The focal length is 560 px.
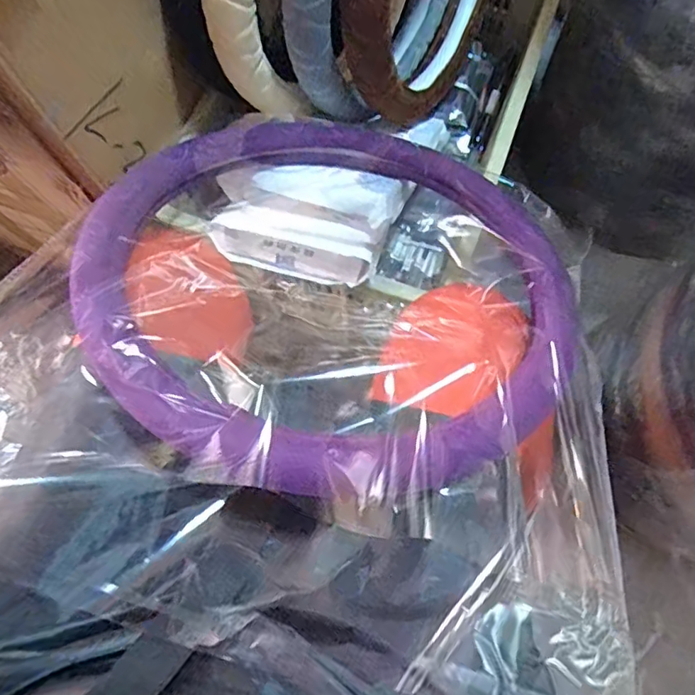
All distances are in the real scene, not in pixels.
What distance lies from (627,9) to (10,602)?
778 mm

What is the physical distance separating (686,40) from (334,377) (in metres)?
0.515

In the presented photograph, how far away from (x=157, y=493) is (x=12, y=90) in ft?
1.027

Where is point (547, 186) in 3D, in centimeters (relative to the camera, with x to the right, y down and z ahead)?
(31.2, -25.2, 87.8)

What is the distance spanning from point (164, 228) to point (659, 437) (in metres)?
0.519

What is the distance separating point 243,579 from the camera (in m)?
0.337

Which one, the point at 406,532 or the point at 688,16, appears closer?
the point at 406,532

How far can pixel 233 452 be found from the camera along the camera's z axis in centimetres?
36.1

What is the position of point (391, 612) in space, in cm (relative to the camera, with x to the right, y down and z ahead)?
(2.6, 15.5, 32.8)

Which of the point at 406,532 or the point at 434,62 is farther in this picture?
the point at 434,62

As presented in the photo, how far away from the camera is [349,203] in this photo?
0.509m

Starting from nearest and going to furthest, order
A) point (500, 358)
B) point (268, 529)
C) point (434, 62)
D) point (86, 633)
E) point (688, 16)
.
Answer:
point (86, 633)
point (268, 529)
point (500, 358)
point (688, 16)
point (434, 62)

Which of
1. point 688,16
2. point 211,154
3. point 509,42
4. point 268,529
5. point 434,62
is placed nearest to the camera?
point 268,529

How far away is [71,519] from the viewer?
344 mm

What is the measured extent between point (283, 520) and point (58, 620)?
136 millimetres

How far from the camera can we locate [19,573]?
0.332m

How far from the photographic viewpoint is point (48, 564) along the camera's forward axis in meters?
0.332

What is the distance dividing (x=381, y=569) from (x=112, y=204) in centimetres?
31.2

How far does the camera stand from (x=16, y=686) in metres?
0.284

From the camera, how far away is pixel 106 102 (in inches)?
19.79

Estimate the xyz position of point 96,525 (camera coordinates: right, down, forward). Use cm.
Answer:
(-15.3, 10.8, 34.2)

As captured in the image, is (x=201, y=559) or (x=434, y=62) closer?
(x=201, y=559)

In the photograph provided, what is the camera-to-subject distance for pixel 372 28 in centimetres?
51.4
